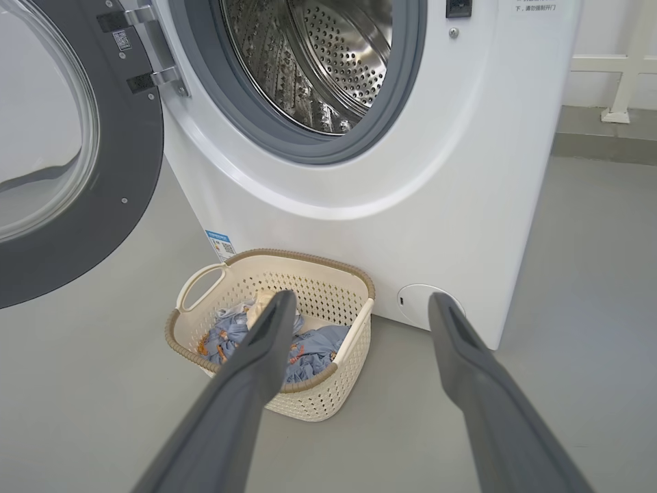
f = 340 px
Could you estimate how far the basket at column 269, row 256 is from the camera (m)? 0.606 m.
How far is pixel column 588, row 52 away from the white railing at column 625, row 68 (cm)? 9.9 cm.
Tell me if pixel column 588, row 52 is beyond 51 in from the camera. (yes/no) No.
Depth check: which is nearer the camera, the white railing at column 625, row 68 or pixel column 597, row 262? Pixel column 597, row 262.
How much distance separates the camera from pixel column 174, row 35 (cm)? 44.1 cm.
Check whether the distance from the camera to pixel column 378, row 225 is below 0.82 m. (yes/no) Yes.
